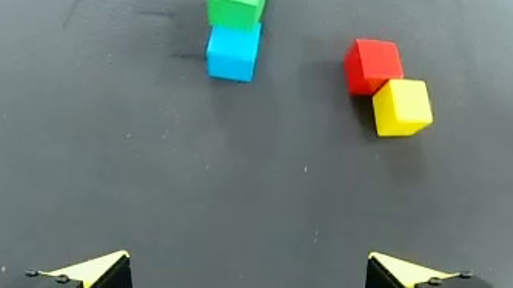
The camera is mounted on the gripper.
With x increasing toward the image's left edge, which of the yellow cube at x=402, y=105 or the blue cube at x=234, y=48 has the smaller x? the yellow cube
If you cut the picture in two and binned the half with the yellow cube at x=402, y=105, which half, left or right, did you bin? right
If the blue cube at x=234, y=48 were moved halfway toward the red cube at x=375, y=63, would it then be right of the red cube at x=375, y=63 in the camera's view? no
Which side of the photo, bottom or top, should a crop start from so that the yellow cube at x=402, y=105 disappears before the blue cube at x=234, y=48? bottom
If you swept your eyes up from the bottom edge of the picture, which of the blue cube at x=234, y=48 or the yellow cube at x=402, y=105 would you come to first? the yellow cube
